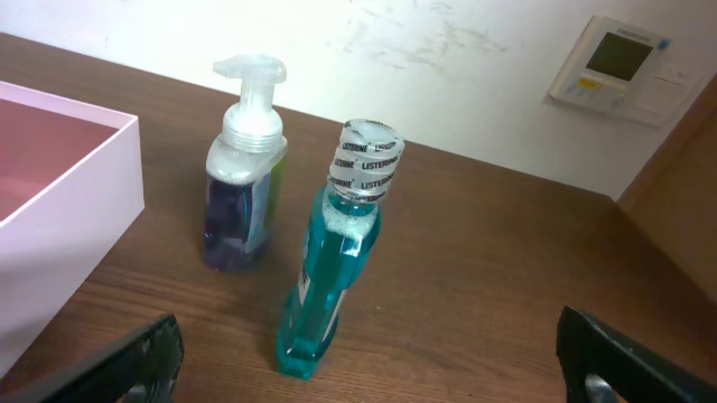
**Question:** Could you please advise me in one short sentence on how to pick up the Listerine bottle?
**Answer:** Grip it gently but firmly around the middle of its body and keep it upright as you lift.

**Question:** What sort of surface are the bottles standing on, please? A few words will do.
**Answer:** A dark brown, wood-grained surface

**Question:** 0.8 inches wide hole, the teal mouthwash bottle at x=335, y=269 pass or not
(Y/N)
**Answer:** N.

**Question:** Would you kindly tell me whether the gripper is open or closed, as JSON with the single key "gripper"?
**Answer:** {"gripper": "open"}

